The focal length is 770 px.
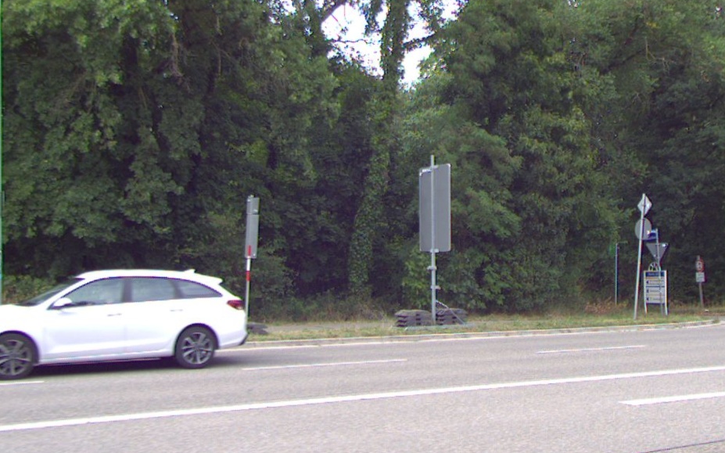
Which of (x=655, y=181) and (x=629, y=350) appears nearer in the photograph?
(x=629, y=350)

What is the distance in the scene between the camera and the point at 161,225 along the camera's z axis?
19.7 m

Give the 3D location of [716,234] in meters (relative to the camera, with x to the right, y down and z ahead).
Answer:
(17.81, 0.39, 38.94)

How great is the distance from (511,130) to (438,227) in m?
8.93

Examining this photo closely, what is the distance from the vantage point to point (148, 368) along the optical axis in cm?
1143

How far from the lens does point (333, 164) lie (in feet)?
87.7

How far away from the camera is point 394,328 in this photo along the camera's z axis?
17369mm

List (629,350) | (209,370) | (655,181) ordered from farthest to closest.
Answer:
(655,181) → (629,350) → (209,370)

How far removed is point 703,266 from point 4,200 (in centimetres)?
3407

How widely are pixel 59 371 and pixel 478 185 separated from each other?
16.2m

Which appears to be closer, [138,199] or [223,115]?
[138,199]

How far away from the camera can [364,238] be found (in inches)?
1033

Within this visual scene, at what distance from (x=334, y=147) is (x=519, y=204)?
6.83 m

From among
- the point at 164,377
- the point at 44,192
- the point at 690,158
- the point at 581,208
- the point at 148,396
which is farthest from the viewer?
the point at 690,158

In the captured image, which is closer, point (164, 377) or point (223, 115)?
point (164, 377)

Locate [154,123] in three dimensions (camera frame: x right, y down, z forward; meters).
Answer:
(-5.44, -2.59, 20.21)

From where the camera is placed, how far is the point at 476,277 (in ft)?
91.0

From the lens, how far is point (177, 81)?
2180cm

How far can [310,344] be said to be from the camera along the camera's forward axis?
14.9 metres

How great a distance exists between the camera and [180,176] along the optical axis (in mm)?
21718

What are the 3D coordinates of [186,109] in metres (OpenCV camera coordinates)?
(-4.63, -2.93, 20.33)

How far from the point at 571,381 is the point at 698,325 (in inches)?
455

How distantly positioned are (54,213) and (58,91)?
127 inches
